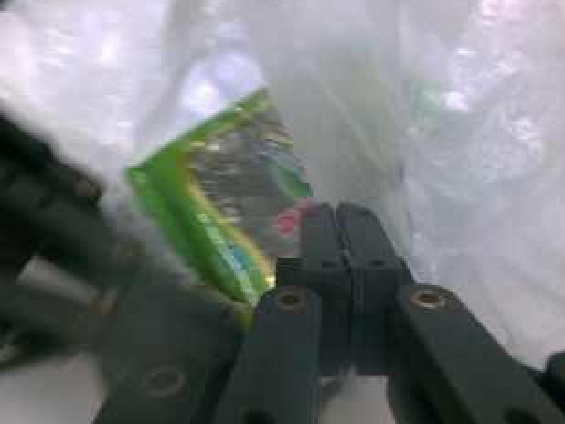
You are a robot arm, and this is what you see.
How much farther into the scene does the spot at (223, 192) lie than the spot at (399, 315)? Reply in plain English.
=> Close to 103 millimetres.
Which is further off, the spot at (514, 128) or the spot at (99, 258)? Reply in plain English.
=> Probably the spot at (514, 128).
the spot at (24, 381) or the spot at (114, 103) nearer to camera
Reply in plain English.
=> The spot at (24, 381), by the look of it.
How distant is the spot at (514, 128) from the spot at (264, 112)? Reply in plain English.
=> roughly 109 millimetres
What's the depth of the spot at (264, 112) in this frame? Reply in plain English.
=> Estimated at 188 millimetres.
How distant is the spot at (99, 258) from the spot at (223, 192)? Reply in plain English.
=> That's roughly 63 millimetres.
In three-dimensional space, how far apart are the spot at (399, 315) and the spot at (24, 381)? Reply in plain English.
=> Around 164 millimetres, point to point.
